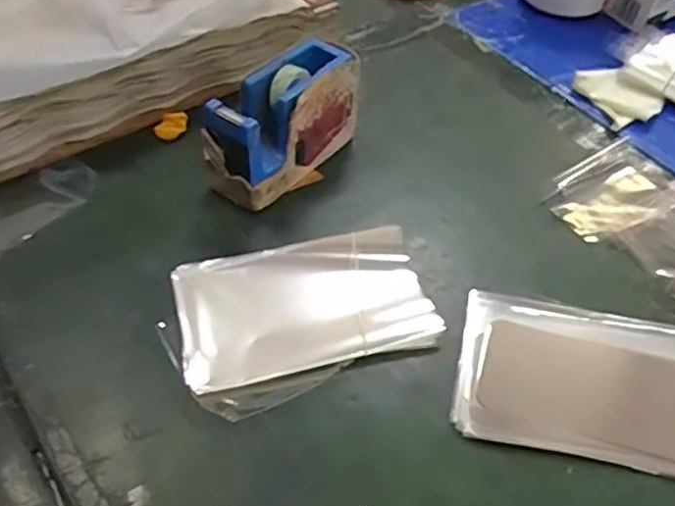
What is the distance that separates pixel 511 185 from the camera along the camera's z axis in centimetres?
56.5

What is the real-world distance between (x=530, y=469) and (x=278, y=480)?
0.15 m

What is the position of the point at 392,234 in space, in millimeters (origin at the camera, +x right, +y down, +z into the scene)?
(40, -13, 494)

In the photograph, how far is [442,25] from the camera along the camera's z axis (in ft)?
2.40

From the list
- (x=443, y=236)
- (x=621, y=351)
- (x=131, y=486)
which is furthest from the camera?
(x=443, y=236)

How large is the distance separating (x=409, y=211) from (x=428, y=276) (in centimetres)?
6.8

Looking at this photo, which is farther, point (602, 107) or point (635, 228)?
point (602, 107)

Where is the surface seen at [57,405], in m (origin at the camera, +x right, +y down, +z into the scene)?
(-0.177, 0.097, 0.426)

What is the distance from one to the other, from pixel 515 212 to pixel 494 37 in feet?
0.87

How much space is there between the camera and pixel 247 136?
488 mm

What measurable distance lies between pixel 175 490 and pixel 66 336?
13.7 cm

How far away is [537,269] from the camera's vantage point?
512mm

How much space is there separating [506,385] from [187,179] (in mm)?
303

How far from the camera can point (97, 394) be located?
16.87 inches

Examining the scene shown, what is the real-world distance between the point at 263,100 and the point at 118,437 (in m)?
0.28

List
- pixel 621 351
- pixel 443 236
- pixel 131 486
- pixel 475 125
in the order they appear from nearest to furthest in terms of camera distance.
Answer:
pixel 131 486, pixel 621 351, pixel 443 236, pixel 475 125

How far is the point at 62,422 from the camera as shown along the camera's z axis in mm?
420

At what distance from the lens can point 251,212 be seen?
21.15 inches

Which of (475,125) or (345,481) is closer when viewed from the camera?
(345,481)

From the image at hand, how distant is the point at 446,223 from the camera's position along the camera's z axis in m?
0.54

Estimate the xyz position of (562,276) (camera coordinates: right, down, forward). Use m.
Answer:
(0.170, 0.018, 0.509)

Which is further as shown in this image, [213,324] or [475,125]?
[475,125]

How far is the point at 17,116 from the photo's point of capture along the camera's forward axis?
0.54m
